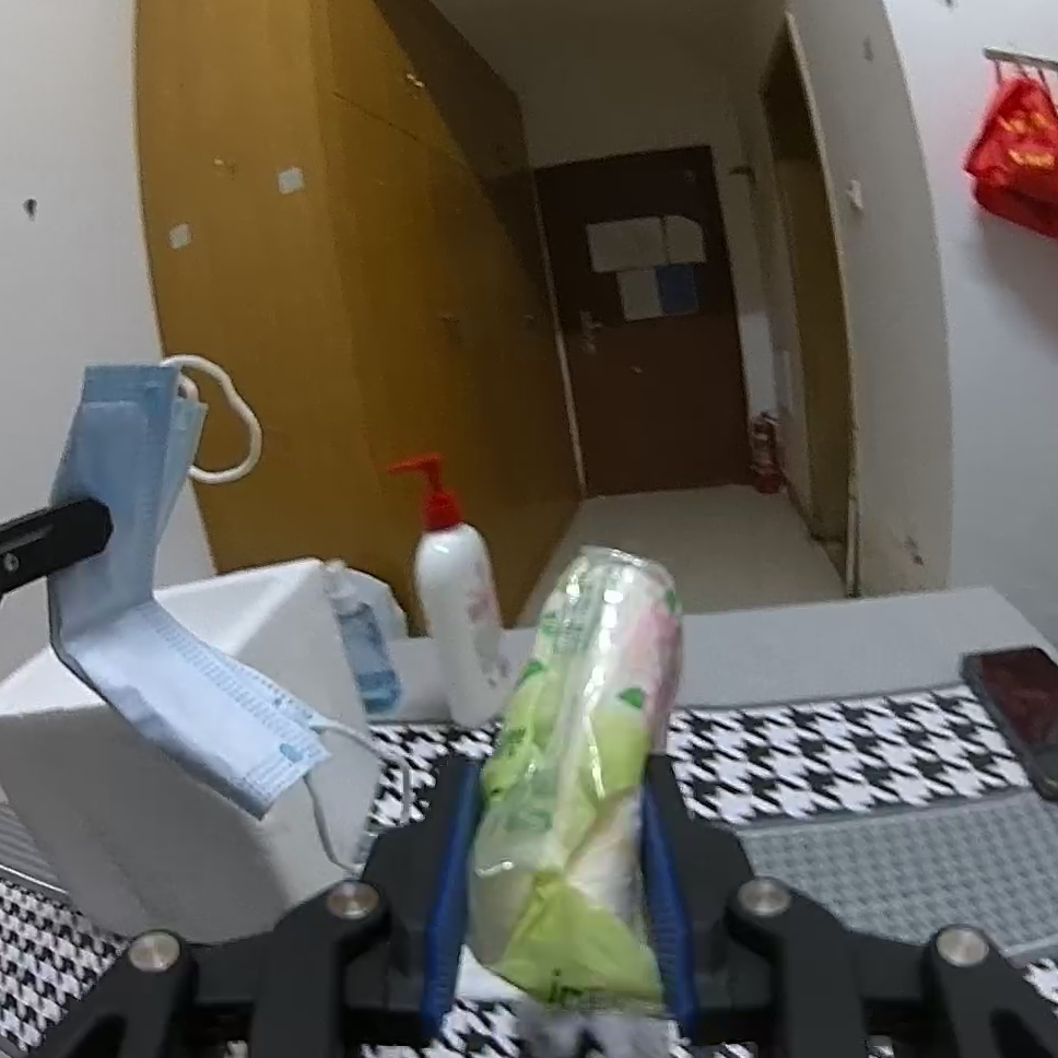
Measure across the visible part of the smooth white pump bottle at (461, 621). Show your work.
True span ≈ 19.8 cm
Opposite edges: (430, 454), (481, 723)
Span in pixels = √((481 − 430)² + (723 − 454)²) = 274 px
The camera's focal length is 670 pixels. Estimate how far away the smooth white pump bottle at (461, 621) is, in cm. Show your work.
Depth = focal length × true span ÷ span in pixels = 670 × 19.8 ÷ 274 = 48.4 cm
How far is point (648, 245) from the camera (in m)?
3.417
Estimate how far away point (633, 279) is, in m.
3.514
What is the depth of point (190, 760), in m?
0.171
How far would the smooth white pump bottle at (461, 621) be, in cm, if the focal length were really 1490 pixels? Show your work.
Depth = focal length × true span ÷ span in pixels = 1490 × 19.8 ÷ 274 = 107.7 cm
